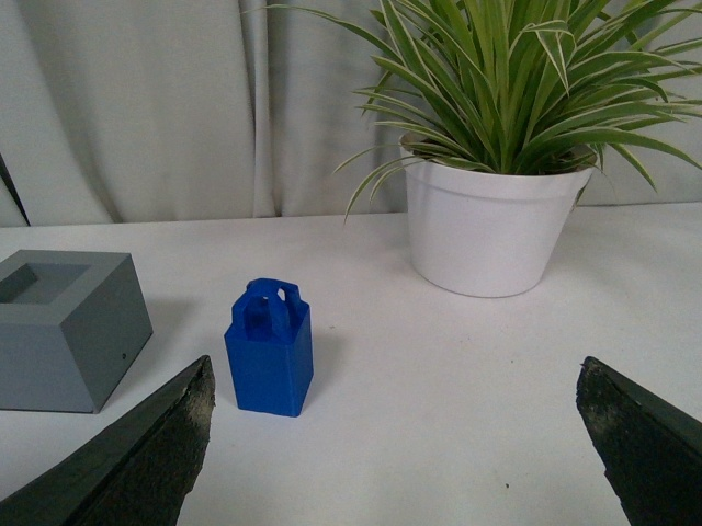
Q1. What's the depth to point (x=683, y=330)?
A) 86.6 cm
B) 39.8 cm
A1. B) 39.8 cm

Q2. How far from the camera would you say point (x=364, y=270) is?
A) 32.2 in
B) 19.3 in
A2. B) 19.3 in

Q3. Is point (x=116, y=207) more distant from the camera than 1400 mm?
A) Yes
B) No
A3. B) No

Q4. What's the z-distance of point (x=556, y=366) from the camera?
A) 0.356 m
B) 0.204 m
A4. A) 0.356 m

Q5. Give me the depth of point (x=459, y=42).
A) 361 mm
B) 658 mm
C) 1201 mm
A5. A) 361 mm

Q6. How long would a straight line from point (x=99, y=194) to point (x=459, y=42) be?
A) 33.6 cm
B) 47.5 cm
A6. B) 47.5 cm

